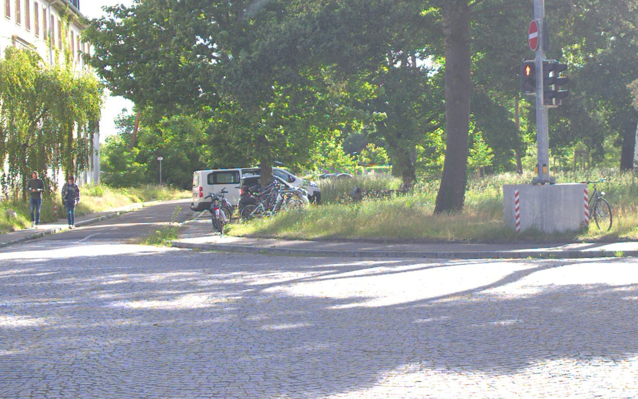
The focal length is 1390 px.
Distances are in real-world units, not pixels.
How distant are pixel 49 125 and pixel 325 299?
41861 millimetres

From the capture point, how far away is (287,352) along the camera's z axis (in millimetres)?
11732

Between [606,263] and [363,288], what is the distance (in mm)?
4768

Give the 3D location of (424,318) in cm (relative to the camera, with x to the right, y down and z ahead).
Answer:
(107, 120, 1414)

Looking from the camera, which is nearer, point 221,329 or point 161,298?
point 221,329

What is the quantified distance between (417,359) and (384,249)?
49.1 ft

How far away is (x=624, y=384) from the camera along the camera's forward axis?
31.6 feet

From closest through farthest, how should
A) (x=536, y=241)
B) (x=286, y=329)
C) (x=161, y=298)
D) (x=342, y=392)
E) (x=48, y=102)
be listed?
(x=342, y=392) → (x=286, y=329) → (x=161, y=298) → (x=536, y=241) → (x=48, y=102)

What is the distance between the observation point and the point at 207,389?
9.76 metres

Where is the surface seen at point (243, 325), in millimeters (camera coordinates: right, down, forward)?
(-750, 1247, 13948)

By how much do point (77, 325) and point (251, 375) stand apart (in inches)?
175

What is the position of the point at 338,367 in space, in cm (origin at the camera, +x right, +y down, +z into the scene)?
(15, 129, 1083)

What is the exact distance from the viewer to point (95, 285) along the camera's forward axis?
19.3 metres

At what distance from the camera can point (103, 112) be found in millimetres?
57613

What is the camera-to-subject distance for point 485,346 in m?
11.9

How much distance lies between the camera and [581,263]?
2100 centimetres

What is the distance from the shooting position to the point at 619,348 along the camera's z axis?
11608mm

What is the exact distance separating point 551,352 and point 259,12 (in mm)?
34155

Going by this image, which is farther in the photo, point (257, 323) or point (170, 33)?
point (170, 33)

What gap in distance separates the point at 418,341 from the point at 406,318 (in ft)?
6.34

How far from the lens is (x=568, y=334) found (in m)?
12.6

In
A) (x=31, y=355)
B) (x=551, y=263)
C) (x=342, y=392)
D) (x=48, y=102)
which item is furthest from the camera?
(x=48, y=102)

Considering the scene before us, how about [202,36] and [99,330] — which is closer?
[99,330]
